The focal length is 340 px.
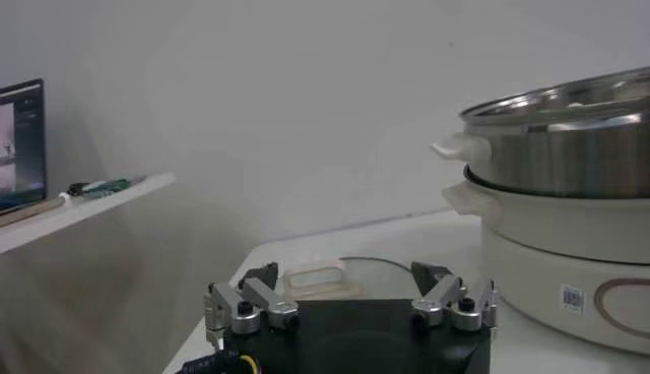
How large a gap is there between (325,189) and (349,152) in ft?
0.32

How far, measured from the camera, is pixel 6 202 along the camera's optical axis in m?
0.67

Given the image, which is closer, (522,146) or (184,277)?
(522,146)

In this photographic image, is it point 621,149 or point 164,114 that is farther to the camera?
point 164,114

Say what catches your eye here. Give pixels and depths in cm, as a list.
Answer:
- steamer [569,183]: 27.0 cm

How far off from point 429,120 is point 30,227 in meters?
0.65

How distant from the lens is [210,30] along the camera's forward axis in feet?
2.24

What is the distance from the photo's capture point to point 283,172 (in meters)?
0.74

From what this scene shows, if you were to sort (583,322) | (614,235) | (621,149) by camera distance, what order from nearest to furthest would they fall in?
(621,149)
(614,235)
(583,322)

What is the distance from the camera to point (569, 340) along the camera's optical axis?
1.016ft

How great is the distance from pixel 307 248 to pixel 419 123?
1.118 feet

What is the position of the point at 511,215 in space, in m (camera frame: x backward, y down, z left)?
(-0.325, 0.023, -0.182)

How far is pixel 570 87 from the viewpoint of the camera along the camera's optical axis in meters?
0.46

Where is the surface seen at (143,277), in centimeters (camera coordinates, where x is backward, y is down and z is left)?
(-86.3, 22.1, 47.0)

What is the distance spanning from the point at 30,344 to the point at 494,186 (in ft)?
4.23

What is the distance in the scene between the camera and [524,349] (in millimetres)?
313

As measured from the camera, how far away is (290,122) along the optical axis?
2.328ft

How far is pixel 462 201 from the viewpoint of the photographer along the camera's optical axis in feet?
1.19
